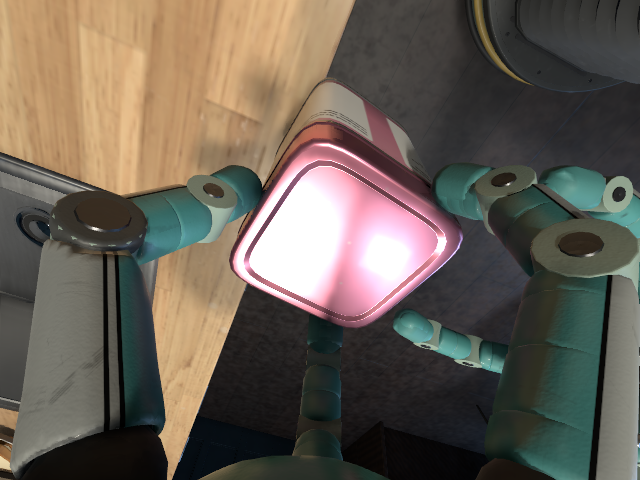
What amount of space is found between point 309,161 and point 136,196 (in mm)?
52

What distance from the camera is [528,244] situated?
0.075m

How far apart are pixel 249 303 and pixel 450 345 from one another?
5.208 feet

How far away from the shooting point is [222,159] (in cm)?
24.5

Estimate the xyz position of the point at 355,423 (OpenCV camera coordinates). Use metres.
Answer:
(0.275, 1.422, 2.420)

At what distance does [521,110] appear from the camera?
1.039m

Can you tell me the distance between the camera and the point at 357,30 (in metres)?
0.942

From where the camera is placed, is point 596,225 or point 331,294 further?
point 331,294

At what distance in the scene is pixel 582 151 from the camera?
1.102 metres

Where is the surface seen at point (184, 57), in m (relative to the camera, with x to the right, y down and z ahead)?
(-0.089, -0.120, 0.205)

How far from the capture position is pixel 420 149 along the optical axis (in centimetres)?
113.9

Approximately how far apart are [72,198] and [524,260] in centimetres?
10.5

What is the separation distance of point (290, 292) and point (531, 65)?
91.9cm

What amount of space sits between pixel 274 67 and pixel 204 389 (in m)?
0.441

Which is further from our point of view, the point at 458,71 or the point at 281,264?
the point at 458,71

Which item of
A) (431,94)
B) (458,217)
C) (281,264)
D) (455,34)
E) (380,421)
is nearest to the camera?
(281,264)

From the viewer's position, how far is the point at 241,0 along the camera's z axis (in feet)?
0.607

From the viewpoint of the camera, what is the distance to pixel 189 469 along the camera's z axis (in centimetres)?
227.0

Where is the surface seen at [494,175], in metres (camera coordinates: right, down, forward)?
(0.054, -0.020, 0.097)

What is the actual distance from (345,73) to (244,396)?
2.217 metres

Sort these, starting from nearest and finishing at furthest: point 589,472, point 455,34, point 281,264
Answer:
point 589,472
point 281,264
point 455,34

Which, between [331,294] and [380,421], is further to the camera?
[380,421]

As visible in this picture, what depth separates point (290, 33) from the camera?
193 mm
